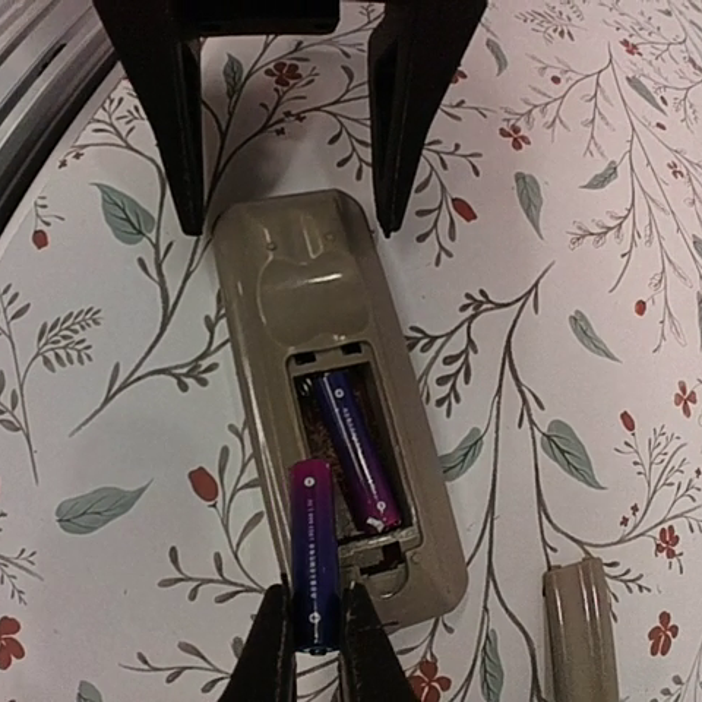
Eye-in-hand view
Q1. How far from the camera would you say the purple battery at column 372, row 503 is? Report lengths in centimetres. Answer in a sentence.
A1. The estimated depth of the purple battery at column 372, row 503 from the camera is 12 centimetres.

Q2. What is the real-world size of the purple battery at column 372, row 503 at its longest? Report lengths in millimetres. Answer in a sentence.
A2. At full length, the purple battery at column 372, row 503 measures close to 43 millimetres.

